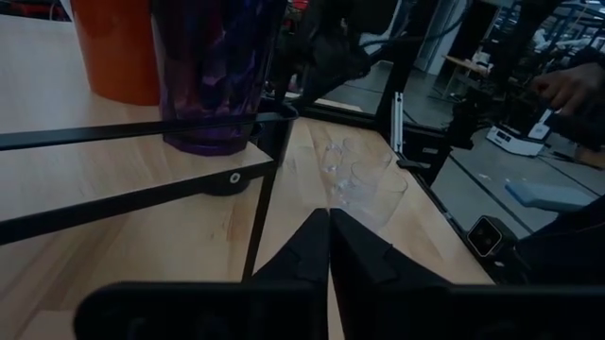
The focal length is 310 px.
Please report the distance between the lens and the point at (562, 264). approximately 0.372 meters
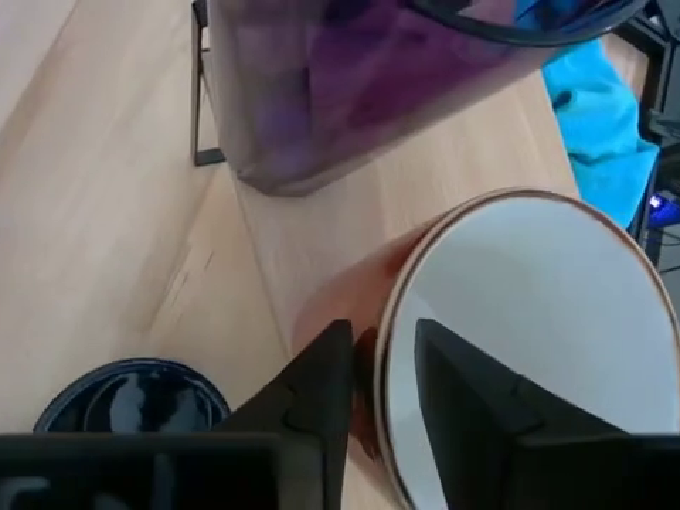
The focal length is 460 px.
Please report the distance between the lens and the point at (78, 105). approximately 0.334 meters
